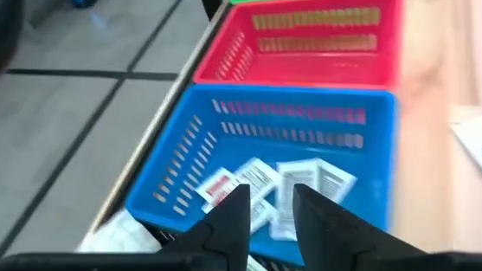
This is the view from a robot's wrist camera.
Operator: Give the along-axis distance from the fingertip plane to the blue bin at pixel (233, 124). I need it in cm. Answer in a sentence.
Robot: Along the tool axis, the blue bin at pixel (233, 124) sits beyond the tool tip by 14.0 cm.
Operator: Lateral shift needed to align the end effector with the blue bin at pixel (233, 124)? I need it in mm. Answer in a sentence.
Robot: With respect to the gripper tips, the lateral displacement of the blue bin at pixel (233, 124) is 23 mm left.
